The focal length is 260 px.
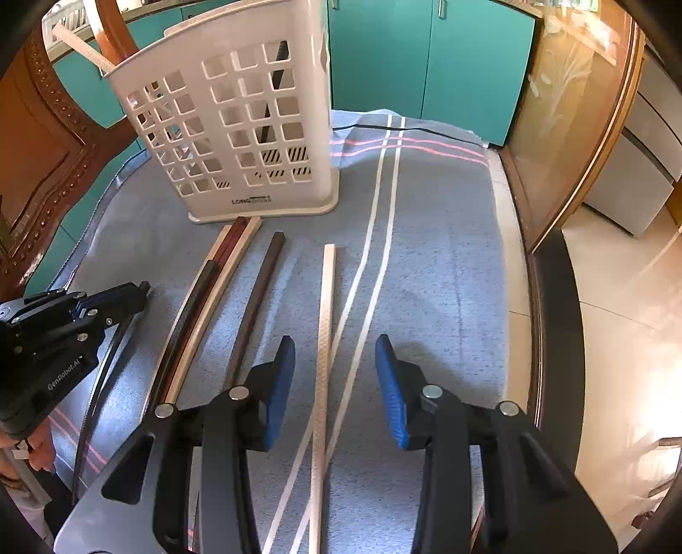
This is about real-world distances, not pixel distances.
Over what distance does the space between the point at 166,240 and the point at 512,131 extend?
134.6 cm

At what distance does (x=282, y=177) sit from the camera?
166 mm

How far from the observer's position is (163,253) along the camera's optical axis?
0.609 feet

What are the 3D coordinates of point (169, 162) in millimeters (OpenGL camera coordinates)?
(-121, 83, -149)

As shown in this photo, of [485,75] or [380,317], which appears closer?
[380,317]

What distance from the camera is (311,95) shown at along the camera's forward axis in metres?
0.116

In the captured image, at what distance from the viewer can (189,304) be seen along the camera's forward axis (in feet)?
0.504

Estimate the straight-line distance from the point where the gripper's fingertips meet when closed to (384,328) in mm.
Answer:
28

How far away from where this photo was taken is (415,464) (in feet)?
0.319

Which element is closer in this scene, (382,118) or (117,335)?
(117,335)

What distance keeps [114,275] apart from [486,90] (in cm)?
130.3

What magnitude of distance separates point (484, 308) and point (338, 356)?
86 mm

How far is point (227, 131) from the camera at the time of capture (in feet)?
0.432

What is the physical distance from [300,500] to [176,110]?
22.5 cm

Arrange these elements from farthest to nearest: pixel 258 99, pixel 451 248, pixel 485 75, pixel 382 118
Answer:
pixel 485 75, pixel 382 118, pixel 451 248, pixel 258 99

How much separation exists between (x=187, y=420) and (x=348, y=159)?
0.735ft

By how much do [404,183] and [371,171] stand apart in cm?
3.1

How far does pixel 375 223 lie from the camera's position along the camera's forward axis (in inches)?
6.98

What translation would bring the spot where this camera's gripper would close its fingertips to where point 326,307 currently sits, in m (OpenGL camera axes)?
(-0.007, 0.019, -0.019)

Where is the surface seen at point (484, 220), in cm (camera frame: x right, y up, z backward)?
(10.5, 4.0, -16.3)

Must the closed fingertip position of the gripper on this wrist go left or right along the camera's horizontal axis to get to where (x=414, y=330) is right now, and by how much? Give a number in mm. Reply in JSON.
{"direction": "right", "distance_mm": 41}

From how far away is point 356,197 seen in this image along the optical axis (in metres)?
0.194

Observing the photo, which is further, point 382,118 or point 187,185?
point 382,118

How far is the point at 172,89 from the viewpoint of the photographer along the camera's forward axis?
100 mm

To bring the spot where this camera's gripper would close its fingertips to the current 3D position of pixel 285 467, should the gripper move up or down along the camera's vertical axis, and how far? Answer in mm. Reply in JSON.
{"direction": "down", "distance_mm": 58}

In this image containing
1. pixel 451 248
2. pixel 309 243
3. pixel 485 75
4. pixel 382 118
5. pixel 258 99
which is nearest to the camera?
pixel 258 99

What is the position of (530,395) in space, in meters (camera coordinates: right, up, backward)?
(0.497, -0.304, -0.483)
